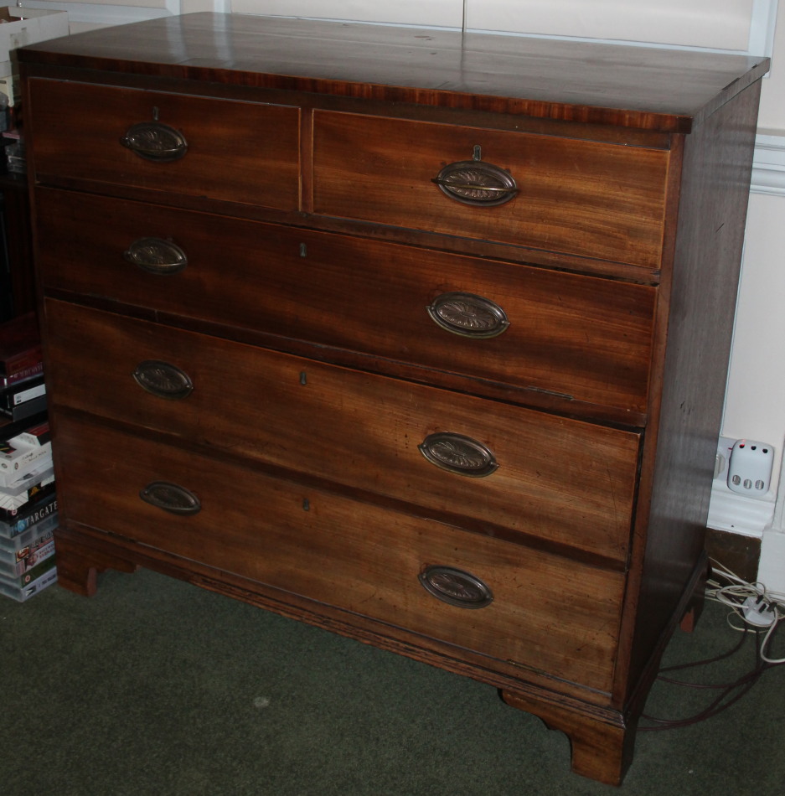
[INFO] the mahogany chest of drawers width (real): 1.19 metres
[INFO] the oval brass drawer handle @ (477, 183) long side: 0.11 metres
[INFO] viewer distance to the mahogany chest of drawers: 2.32 metres
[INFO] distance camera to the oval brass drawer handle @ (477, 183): 2.17 metres
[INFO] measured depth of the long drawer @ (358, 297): 2.33 metres
